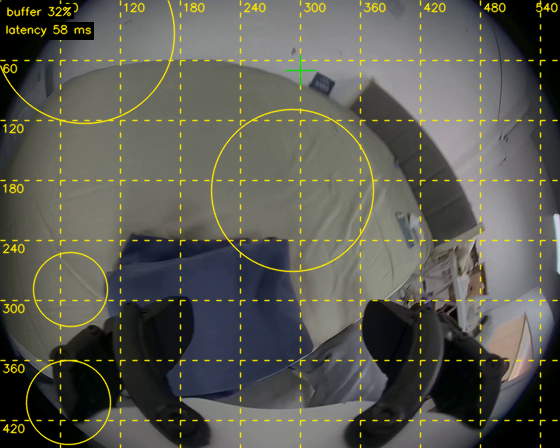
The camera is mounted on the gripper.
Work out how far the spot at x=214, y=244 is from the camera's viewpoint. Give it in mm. 206
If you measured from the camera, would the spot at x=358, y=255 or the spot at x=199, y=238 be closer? spot at x=199, y=238
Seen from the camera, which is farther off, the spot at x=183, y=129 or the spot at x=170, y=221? spot at x=183, y=129
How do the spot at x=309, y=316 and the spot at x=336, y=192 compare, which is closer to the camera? spot at x=309, y=316
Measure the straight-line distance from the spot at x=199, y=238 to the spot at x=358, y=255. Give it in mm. 316
